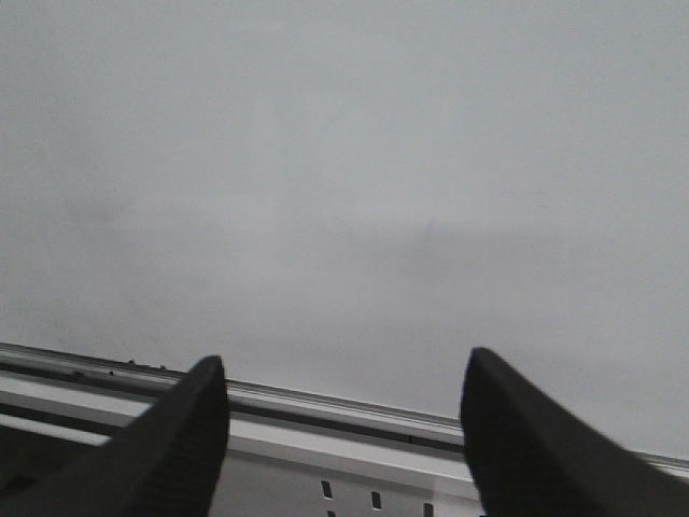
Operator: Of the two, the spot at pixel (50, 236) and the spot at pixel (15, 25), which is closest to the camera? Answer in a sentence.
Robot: Weighing the spot at pixel (50, 236) against the spot at pixel (15, 25) for camera distance, the nearer is the spot at pixel (15, 25).
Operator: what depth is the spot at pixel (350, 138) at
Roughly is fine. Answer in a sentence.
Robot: The spot at pixel (350, 138) is at a depth of 24 cm.
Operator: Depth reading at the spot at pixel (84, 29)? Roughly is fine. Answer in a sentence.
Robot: The camera sees the spot at pixel (84, 29) at a depth of 24 cm.
